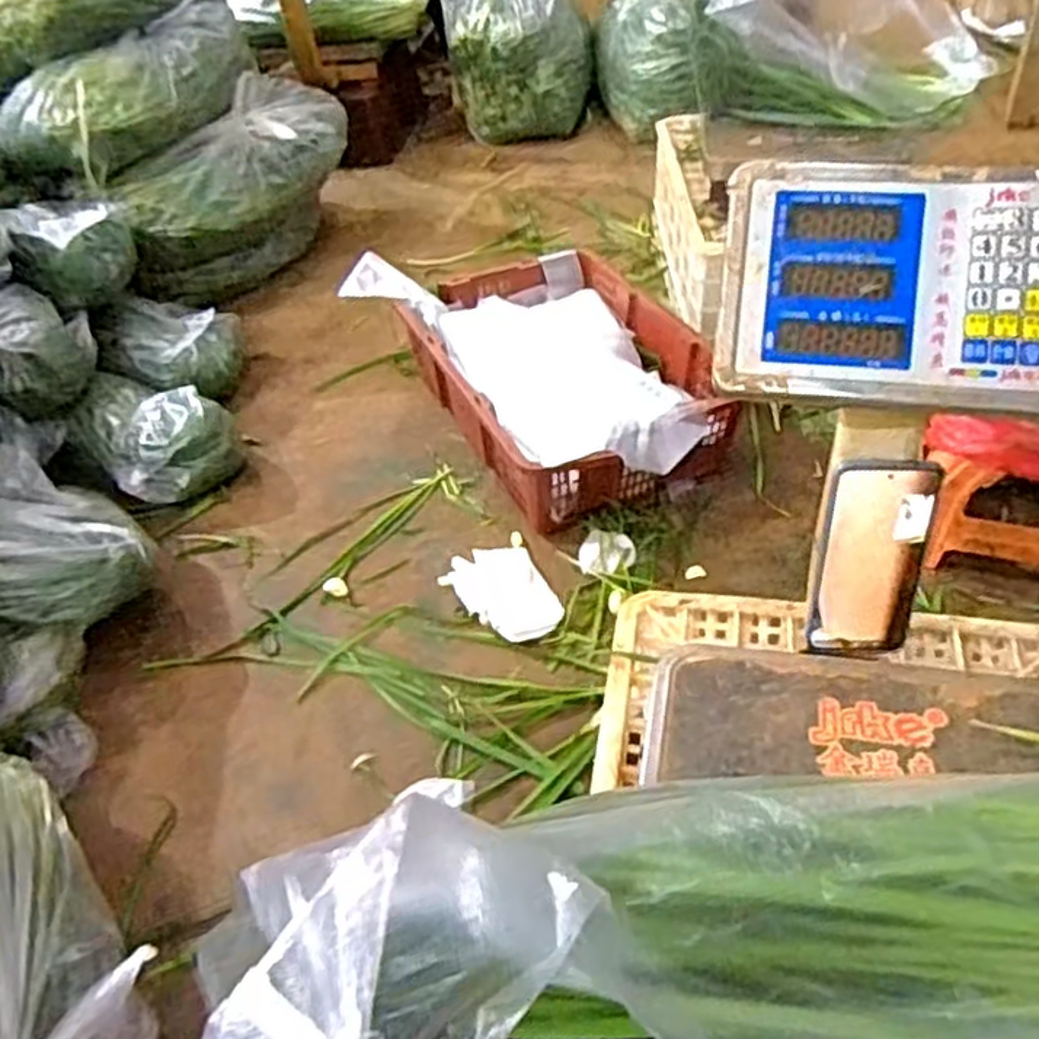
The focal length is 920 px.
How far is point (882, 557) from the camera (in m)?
0.69
